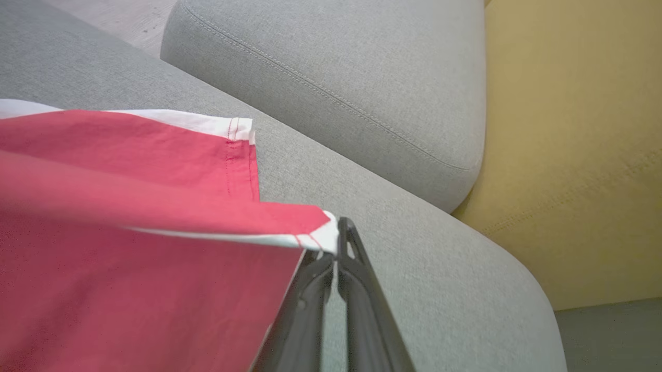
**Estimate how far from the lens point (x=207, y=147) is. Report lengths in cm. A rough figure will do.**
About 20cm.

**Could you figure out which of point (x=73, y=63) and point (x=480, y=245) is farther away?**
Point (x=480, y=245).

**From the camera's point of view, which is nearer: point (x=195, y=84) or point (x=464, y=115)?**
Point (x=195, y=84).

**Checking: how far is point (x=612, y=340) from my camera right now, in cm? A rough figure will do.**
About 40cm.

